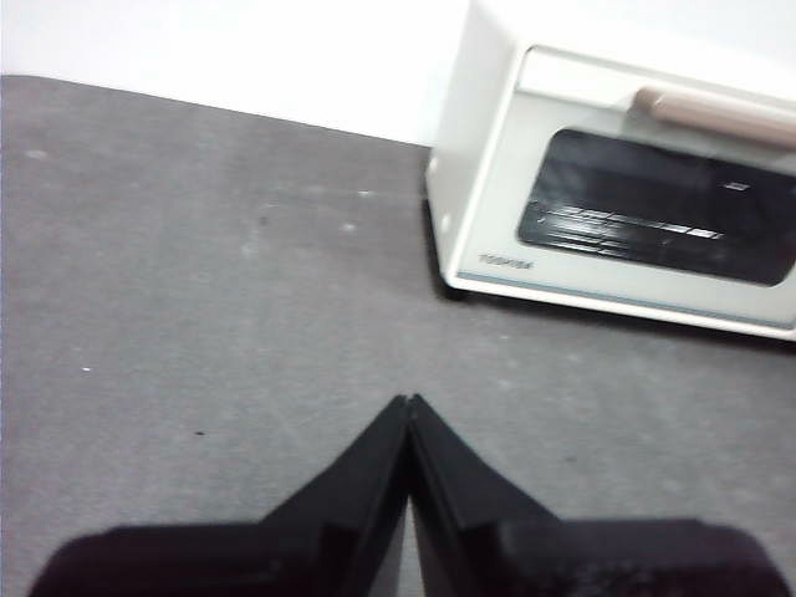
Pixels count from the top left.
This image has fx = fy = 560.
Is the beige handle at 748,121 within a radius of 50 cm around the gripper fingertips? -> yes
